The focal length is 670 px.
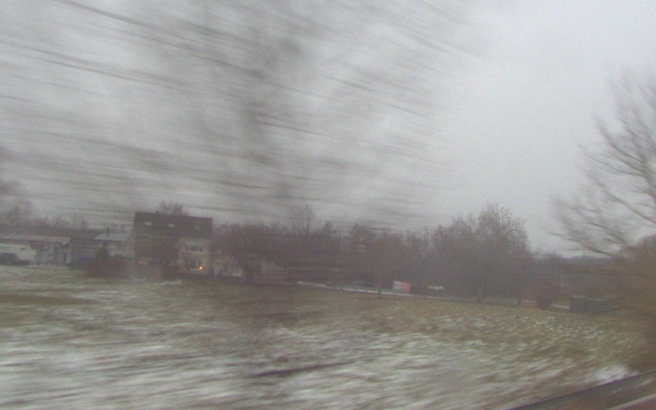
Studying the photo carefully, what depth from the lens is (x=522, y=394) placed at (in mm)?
19551

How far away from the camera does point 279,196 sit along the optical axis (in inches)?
268

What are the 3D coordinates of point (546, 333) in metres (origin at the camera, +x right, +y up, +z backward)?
(14.21, -8.16, -45.04)

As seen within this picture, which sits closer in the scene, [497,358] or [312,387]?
[312,387]

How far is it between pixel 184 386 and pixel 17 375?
4.44 m

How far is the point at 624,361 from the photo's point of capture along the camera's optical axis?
31.0 m

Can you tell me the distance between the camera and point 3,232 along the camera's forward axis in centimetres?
401

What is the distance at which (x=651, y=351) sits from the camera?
36.7m

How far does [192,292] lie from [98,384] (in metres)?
11.6

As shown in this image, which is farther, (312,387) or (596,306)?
(596,306)

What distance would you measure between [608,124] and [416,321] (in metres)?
29.4

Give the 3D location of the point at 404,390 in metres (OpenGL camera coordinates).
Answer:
(2.12, -4.98, -18.62)

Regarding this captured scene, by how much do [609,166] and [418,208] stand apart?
13.7m

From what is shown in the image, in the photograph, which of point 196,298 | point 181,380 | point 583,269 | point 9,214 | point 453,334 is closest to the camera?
point 9,214

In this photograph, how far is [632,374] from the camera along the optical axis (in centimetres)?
2791

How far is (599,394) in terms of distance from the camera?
888 inches

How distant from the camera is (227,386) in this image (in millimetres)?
17547

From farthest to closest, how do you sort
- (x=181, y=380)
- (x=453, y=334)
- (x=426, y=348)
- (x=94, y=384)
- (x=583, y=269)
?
1. (x=453, y=334)
2. (x=426, y=348)
3. (x=583, y=269)
4. (x=181, y=380)
5. (x=94, y=384)

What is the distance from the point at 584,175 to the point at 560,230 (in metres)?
3.62

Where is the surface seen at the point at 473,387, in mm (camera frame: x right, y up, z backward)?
(4285, -5214, -20009)

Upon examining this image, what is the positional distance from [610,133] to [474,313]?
43085 millimetres

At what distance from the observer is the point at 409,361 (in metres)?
25.3

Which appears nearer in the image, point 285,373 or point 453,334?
point 285,373
